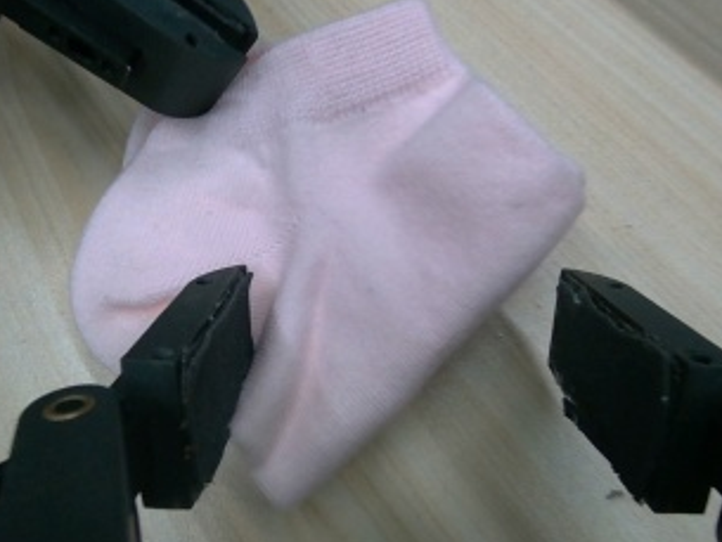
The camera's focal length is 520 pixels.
Tell me how far into the scene the point at (209, 190) sits, measured from the camera. In mm, please. Number only. Answer: 109
does the camera sit more than 300 mm from the point at (656, 105) Answer: No
how far is it the point at (578, 318) to the point at (656, 105)
In mm, please. Number only. Answer: 85
Estimate the camera's range to the point at (578, 318). In mm, please. Number only. Answer: 84
Can you tell how far the point at (327, 173) is from the camera (mm)? Number only. Answer: 105
dist the point at (327, 173) to the point at (209, 190) (mm)? Number only. Answer: 26
Range to the point at (645, 346) (mm)? Number only. Answer: 68
